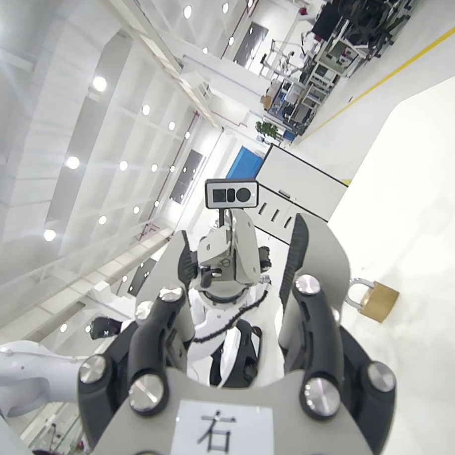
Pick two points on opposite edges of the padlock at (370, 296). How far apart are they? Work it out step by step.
Actual size ≈ 4.6 cm
Edge pixels: (362, 314), (378, 282)
Apparent size = √((378 − 362)² + (314 − 282)²) = 36 px
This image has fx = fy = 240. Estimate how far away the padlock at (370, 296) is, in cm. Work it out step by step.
Distance = focal length × actual size / apparent size = 240 × 4.6 / 36 = 30.7 cm
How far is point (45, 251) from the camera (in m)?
4.842
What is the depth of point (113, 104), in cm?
455.8
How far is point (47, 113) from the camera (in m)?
3.255
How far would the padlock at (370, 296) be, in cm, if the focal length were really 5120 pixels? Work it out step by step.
Distance = focal length × actual size / apparent size = 5120 × 4.6 / 36 = 654.2 cm
